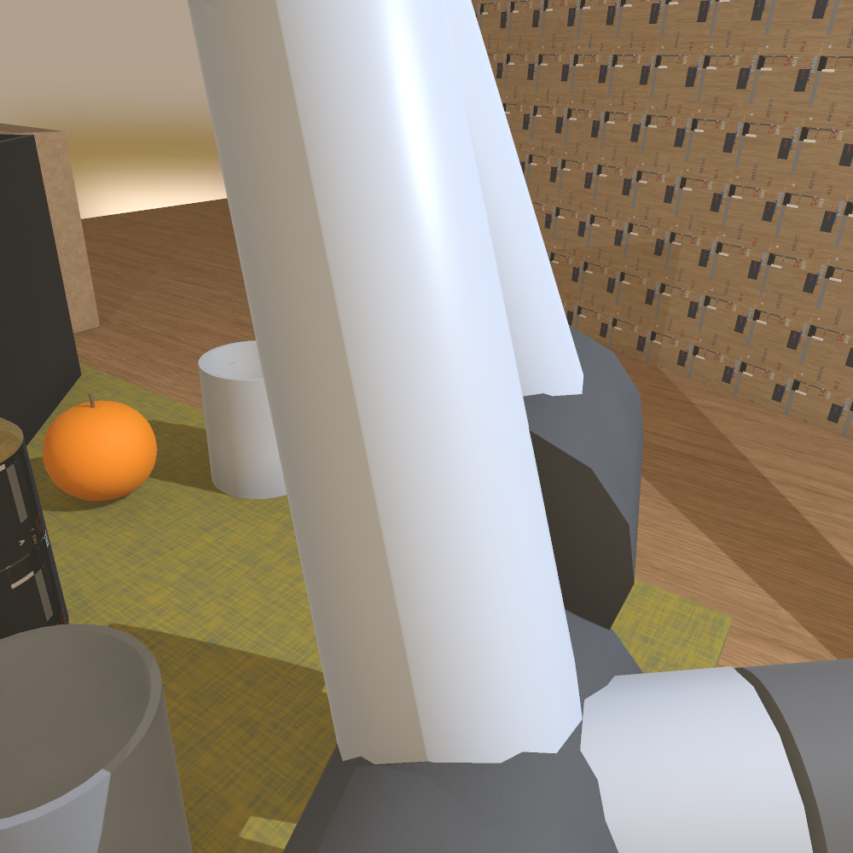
Q: What distance is the surface at (281,417) from the camera at? Reply in plain English.
A: The depth is 16.2 centimeters.
Q: How far is the surface at (838,224) away from the surface at (590,706)? Reply in plain English.
A: I get 248.9 centimeters.
Q: Depth to the surface at (635,312), please. Reply in plain English.
A: It's about 288.8 centimeters away.
Q: depth of the surface at (779,204)
Reply in plain English.
A: Looks like 232.7 centimeters.
